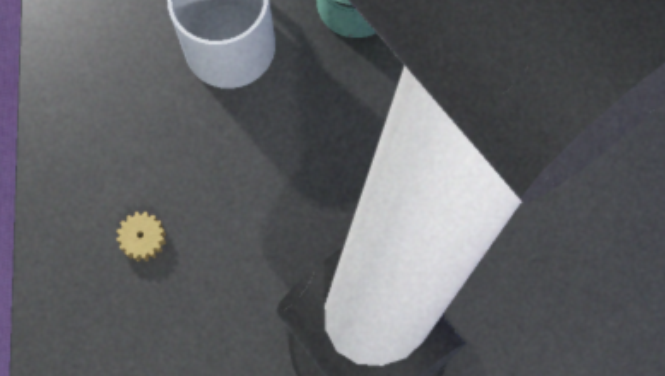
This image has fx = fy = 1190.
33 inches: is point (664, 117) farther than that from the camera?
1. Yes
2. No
1.
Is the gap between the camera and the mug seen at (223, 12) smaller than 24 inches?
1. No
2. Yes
1.
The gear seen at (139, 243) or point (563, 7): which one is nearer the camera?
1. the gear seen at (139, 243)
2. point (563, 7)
2.
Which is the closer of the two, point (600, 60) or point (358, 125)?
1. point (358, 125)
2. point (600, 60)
2.
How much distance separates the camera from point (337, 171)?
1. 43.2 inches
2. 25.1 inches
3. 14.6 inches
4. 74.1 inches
1.
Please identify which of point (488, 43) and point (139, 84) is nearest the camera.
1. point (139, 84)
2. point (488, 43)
2.
